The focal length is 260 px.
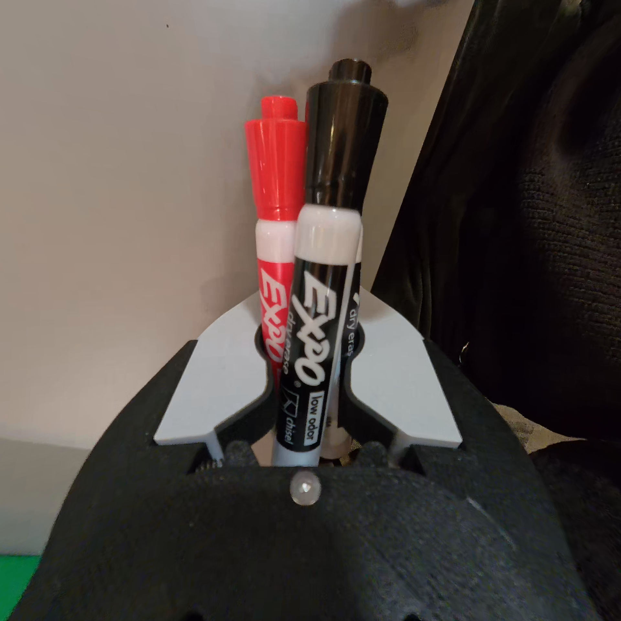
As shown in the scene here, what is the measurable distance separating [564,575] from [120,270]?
0.20m

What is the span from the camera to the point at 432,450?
0.06 m

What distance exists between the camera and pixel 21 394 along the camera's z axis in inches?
6.01

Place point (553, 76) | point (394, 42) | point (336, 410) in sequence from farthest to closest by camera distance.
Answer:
1. point (553, 76)
2. point (394, 42)
3. point (336, 410)

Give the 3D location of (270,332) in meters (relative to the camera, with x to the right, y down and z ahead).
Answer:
(-0.014, 0.007, 0.089)

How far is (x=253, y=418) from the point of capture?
70 mm

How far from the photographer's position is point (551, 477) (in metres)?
0.19

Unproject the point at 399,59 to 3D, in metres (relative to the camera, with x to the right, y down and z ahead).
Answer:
(0.053, -0.149, 0.155)

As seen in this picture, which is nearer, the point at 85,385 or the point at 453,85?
the point at 85,385

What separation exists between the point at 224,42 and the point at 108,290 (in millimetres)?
146

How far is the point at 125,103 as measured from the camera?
130 millimetres

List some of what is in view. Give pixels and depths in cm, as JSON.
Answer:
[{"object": "dark sleeve", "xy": [520, 201], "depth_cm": 19.1}]

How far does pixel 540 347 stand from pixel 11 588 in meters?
0.40

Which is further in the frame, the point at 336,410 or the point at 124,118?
the point at 124,118

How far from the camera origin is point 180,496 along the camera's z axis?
4.9cm

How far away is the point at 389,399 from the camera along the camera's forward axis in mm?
72

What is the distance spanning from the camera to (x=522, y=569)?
0.134 ft

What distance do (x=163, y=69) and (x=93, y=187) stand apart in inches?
2.71
